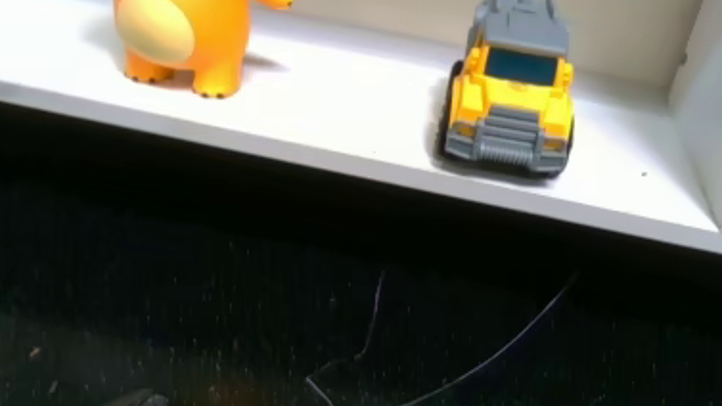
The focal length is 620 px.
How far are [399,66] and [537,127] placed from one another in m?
0.161

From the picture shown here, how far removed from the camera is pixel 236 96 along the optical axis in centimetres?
34.5

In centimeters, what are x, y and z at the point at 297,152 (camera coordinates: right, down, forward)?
(-2.9, -2.4, 30.8)

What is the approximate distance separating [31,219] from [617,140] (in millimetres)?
347

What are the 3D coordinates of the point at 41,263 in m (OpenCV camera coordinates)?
(-0.173, 0.034, 0.356)

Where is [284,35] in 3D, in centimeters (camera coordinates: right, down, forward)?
(-5.0, -11.2, 43.6)

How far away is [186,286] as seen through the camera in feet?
1.145

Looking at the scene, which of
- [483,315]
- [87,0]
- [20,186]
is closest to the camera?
[483,315]

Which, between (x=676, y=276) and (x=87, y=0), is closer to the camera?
(x=676, y=276)

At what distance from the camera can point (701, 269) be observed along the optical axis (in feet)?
1.301

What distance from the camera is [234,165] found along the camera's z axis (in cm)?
46.7

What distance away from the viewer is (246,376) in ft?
0.969

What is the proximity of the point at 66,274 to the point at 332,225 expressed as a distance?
6.08 inches

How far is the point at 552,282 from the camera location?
14.73 inches

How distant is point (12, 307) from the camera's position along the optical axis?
1.065ft

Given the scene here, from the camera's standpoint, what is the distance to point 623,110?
1.257 ft

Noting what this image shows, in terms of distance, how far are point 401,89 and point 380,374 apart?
0.556 feet

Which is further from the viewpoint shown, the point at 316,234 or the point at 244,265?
the point at 316,234

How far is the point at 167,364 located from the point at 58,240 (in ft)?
0.407

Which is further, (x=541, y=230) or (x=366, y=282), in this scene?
(x=541, y=230)

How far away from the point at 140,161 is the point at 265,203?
0.102 meters

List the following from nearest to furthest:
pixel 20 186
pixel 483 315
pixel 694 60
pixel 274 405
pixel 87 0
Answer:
pixel 274 405 → pixel 483 315 → pixel 694 60 → pixel 20 186 → pixel 87 0

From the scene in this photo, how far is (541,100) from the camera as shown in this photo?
0.273 m
